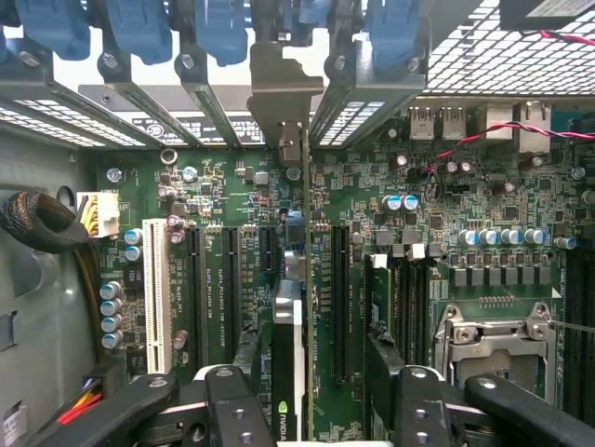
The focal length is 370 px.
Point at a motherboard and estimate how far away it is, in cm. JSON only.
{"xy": [439, 253], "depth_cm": 19.8}
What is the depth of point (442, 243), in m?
0.215
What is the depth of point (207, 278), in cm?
20.9
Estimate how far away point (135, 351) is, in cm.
20.7
